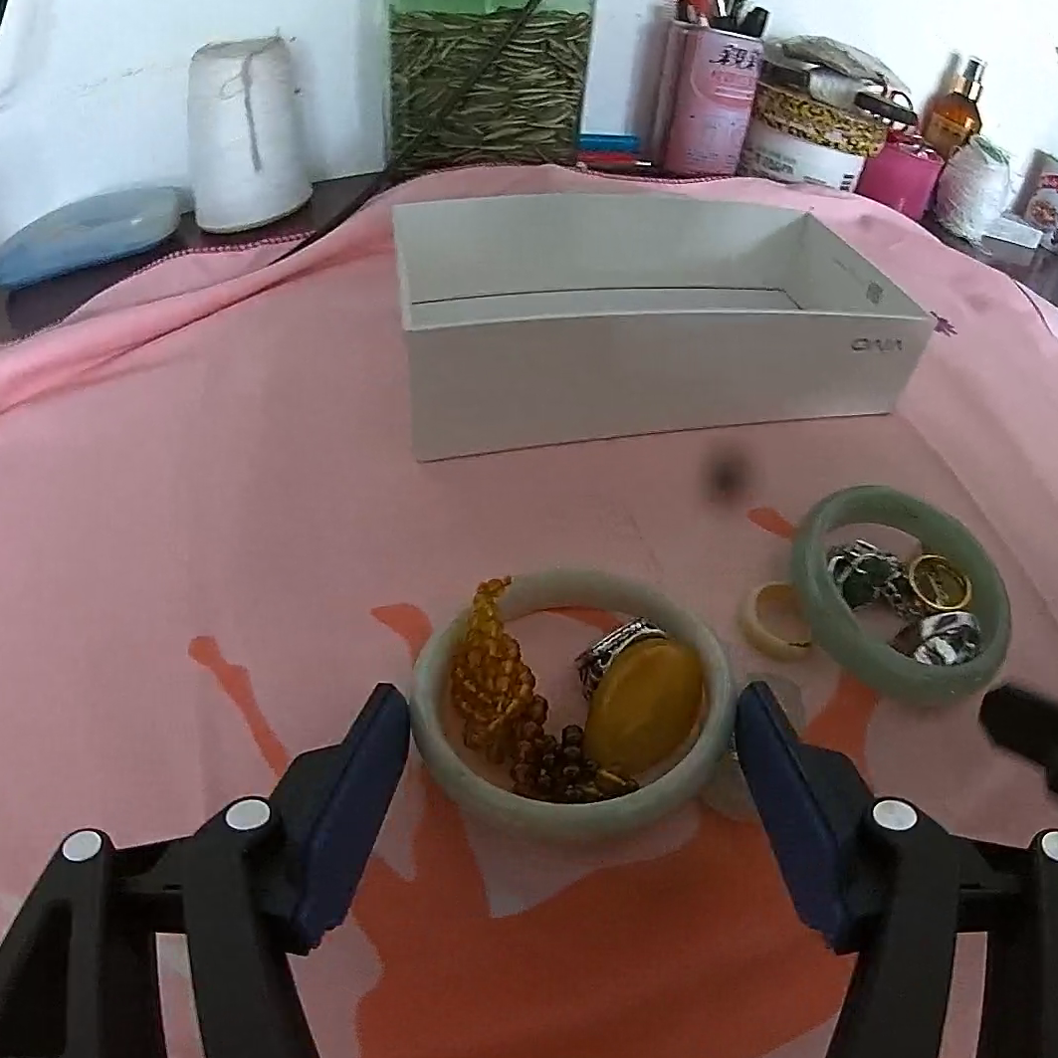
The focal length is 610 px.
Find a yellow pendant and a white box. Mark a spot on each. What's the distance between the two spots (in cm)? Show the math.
Yellow pendant: pixel (651, 689), depth ≈ 11.5 cm
White box: pixel (557, 317), depth ≈ 15.1 cm
Gap across the image ≈ 8.8 cm
Depth gap = 15.1 - 11.5 = 3.6 cm
Distance = √(gap across the image² + depth gap²) = √(8.8² + 3.6²) = 9.5 cm
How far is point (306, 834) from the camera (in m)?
0.069
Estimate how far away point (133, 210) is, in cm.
25.9
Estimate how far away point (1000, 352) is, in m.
0.280
